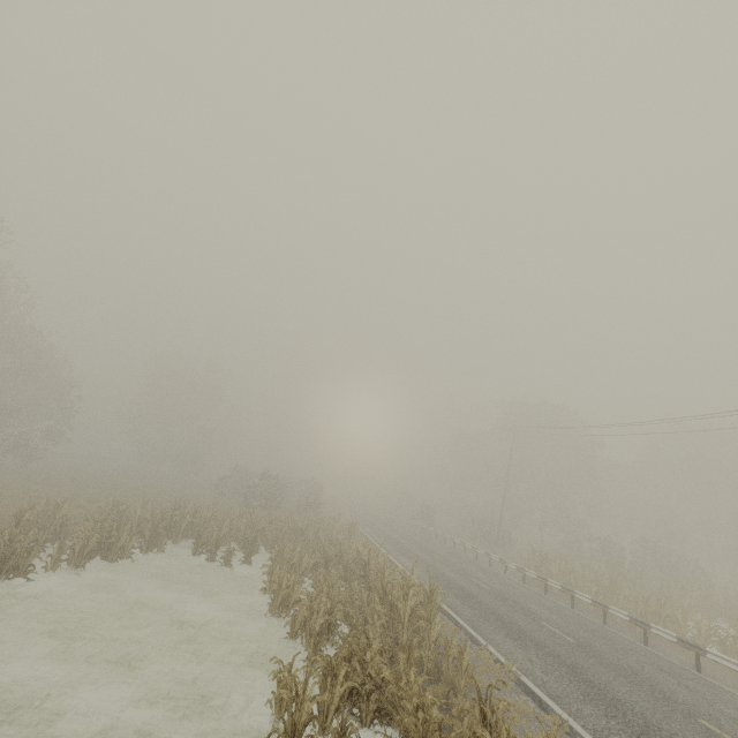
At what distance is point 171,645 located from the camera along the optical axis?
10438mm

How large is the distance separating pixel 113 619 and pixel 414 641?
31.2ft

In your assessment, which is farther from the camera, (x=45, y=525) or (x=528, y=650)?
(x=45, y=525)

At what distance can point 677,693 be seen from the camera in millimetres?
10148

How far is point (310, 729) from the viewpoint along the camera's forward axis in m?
8.00

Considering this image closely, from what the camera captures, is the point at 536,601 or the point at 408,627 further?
the point at 536,601

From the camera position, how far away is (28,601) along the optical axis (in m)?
11.4

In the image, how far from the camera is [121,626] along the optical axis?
11000 mm

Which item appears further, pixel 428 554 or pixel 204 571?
pixel 428 554

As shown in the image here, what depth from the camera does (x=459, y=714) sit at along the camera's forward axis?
7703 millimetres

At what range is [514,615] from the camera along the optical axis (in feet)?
48.5

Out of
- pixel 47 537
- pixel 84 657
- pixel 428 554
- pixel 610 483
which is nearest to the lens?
pixel 84 657

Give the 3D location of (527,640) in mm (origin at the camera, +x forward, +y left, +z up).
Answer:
(12344, -5304, -9084)

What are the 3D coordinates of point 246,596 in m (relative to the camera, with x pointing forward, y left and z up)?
(15.03, 5.00, -9.28)

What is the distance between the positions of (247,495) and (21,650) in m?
25.9

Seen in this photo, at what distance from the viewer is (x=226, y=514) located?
22953mm

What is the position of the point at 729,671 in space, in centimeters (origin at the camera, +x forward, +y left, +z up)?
(1333, -1302, -1093)

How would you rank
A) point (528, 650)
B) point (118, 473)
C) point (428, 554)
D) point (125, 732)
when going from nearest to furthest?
point (125, 732) < point (528, 650) < point (428, 554) < point (118, 473)

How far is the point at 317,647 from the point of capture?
947 centimetres
